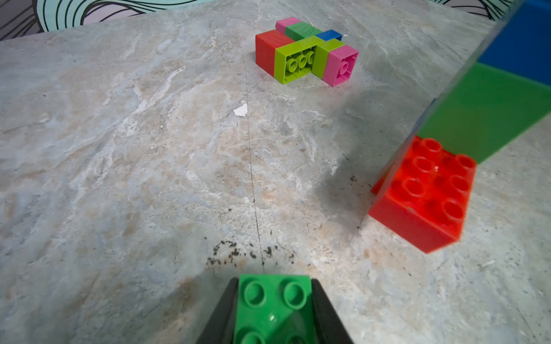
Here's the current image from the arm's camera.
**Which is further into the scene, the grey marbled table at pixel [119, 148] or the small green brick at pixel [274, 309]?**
grey marbled table

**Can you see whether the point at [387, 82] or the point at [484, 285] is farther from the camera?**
point at [387, 82]

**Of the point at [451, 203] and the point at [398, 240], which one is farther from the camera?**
point at [398, 240]

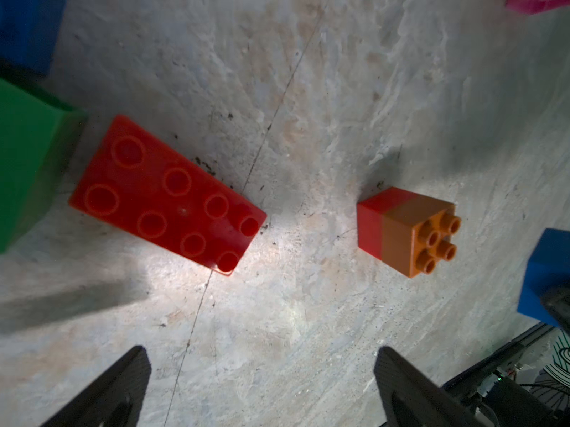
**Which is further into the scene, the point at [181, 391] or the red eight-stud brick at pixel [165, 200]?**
point at [181, 391]

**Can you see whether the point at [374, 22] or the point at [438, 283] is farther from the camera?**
point at [438, 283]

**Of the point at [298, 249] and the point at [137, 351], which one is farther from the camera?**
point at [298, 249]

